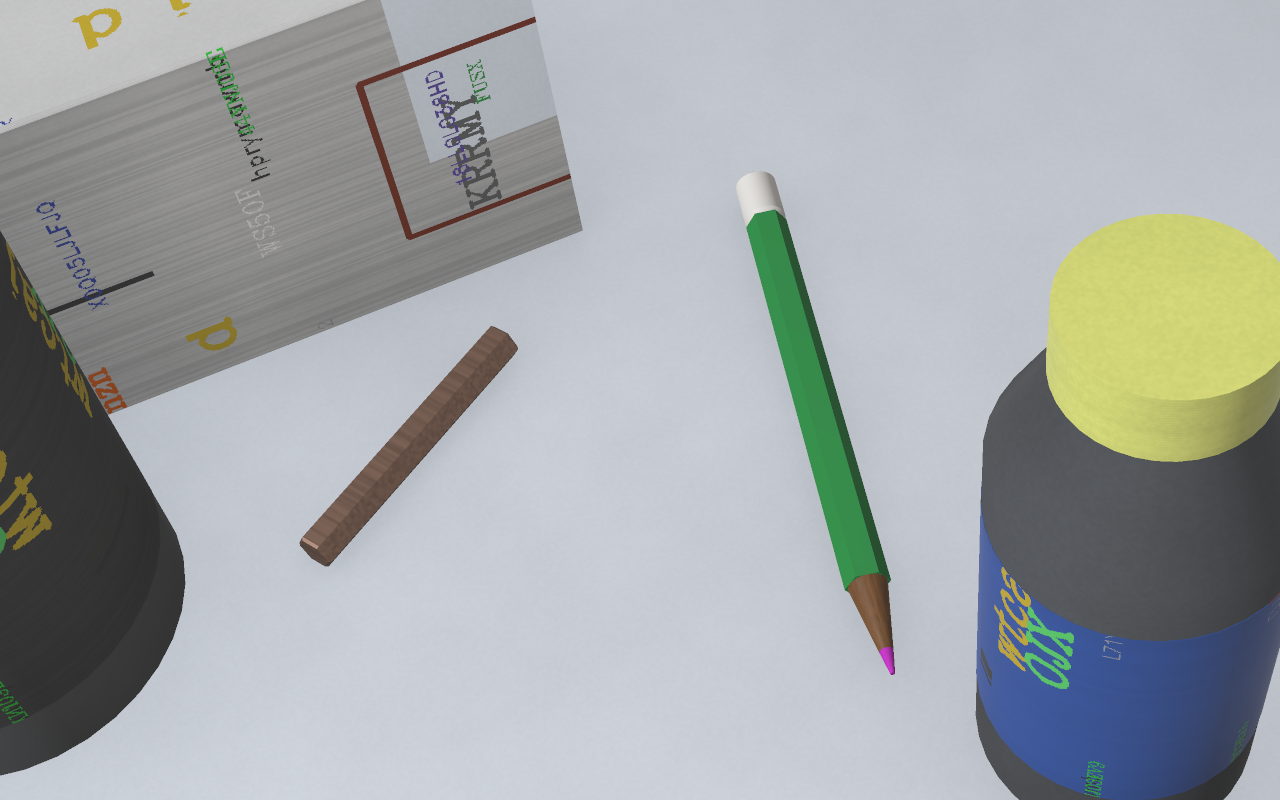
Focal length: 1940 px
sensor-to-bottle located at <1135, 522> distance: 25 centimetres.
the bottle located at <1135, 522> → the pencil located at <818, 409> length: 12 centimetres.
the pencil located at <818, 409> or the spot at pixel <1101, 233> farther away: The pencil located at <818, 409>.
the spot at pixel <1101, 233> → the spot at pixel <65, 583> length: 18 centimetres.
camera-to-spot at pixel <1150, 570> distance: 25 centimetres.
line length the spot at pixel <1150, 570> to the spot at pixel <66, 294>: 21 centimetres.
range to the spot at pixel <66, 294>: 37 centimetres.
